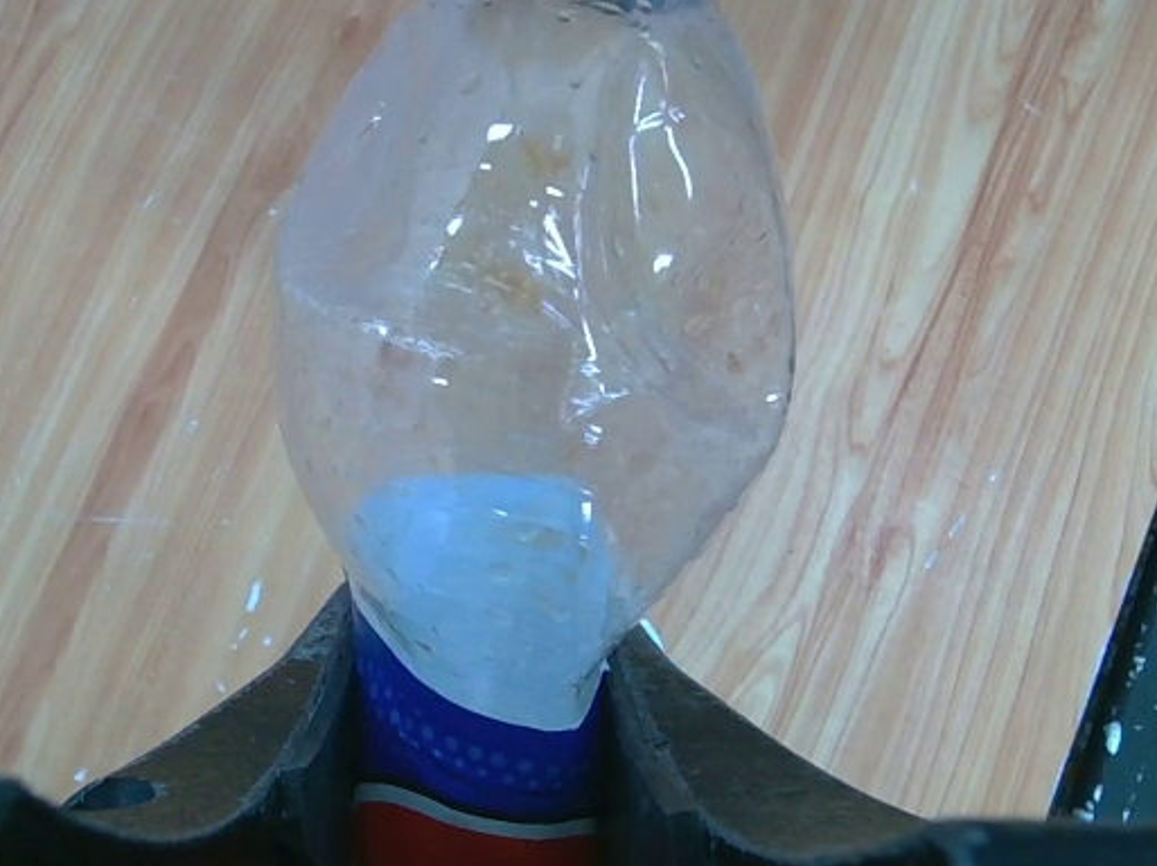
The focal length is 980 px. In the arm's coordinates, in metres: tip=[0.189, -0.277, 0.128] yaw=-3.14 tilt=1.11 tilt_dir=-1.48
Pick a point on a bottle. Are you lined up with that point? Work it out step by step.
Bottle: at (501, 476)
Going straight down, the gripper lands at: (479, 601)
Gap right in the image ≈ 0.010 m
Gap up in the image ≈ 0.009 m
Image right, in the arm's axes = (cos(yaw), sin(yaw)) = (cos(-3.14), sin(-3.14)) = (-1.000, -0.002)
Image up, in the arm's axes = (-sin(yaw), cos(yaw)) = (0.002, -1.000)
Move = gap right × image right + gap up × image up = 0.010 × (-1.000, -0.002) + 0.009 × (0.002, -1.000) = (-0.010, -0.009) m
New position = tip + move = (0.189, -0.277) + (-0.010, -0.009) = (0.179, -0.286) m
Length of the move = √((-0.010)² + (-0.009)²) = 0.013 m
Lined up (within 0.02 m)? 0.013 < 0.02, so yes
